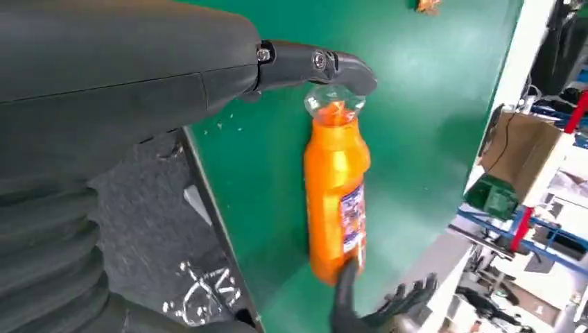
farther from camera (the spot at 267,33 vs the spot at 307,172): spot at 307,172
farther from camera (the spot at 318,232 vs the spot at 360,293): spot at 360,293
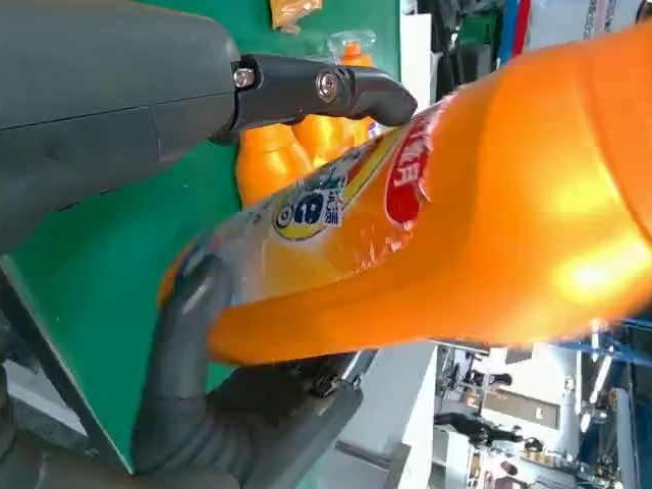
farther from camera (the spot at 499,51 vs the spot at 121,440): spot at 499,51
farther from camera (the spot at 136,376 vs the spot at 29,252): spot at 136,376
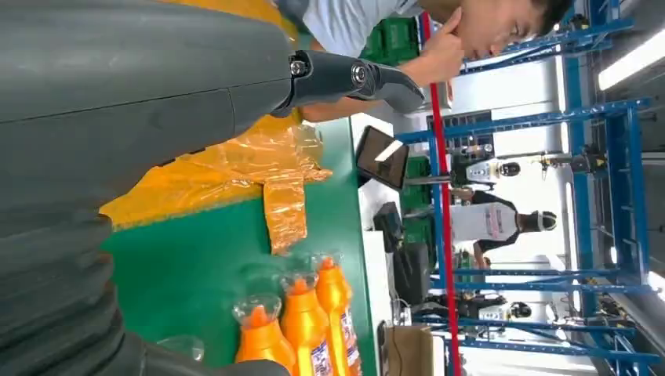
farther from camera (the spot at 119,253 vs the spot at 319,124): spot at 319,124
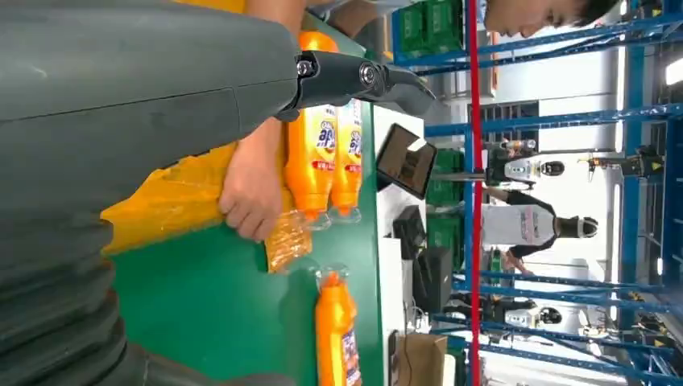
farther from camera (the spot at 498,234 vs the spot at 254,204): spot at 498,234
